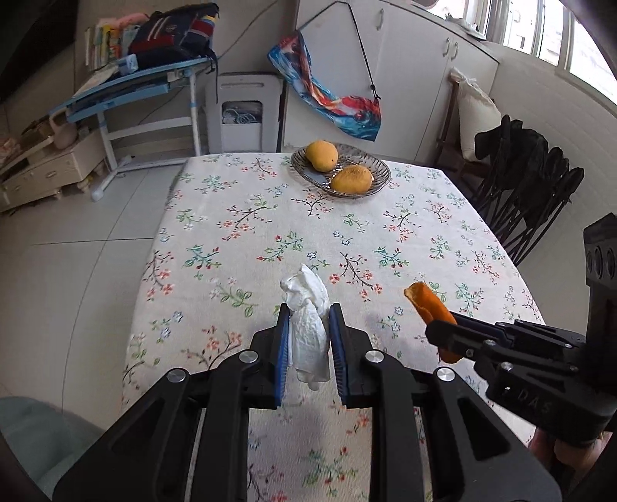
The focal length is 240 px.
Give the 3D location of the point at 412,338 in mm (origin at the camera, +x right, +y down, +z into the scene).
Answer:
(94, 78, 187)

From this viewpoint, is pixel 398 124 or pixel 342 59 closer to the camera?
pixel 342 59

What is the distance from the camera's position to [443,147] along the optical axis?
1.09 metres

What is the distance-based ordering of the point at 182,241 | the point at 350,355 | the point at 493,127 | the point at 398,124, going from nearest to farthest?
the point at 350,355
the point at 182,241
the point at 493,127
the point at 398,124

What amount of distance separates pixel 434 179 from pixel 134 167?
144.4cm

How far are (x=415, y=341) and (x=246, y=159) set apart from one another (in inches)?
12.97

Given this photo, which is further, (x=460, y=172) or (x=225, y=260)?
(x=460, y=172)

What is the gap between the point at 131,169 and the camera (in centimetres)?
104.6

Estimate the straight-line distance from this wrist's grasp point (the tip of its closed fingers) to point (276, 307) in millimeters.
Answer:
69

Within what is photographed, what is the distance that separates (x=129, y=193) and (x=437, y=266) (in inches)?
50.26

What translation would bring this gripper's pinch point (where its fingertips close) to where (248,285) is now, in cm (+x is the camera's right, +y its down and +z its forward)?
(-5.2, -0.4, 7.4)

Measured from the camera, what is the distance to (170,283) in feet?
0.62

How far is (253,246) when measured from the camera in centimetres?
23.5

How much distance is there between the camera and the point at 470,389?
0.05m

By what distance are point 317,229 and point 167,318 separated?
17.8 centimetres

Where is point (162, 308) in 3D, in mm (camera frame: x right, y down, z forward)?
(-124, 50, 173)

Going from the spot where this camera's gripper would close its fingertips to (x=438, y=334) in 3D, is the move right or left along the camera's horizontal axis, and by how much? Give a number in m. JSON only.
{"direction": "right", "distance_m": 0.085}

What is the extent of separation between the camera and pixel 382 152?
1.21 metres

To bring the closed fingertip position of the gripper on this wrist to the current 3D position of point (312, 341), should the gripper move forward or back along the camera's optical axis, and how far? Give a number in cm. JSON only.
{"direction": "back", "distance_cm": 3.1}

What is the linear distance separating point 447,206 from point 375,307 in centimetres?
25.0

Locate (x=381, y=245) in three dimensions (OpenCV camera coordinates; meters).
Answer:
(0.085, -0.006, 0.261)

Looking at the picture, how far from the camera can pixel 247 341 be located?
0.558 feet

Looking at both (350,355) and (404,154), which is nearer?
(350,355)

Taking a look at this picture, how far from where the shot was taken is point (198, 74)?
2.645ft

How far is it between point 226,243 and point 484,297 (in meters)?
0.30

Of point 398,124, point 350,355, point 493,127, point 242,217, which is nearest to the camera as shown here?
point 350,355

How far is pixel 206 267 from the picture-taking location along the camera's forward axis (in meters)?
0.21
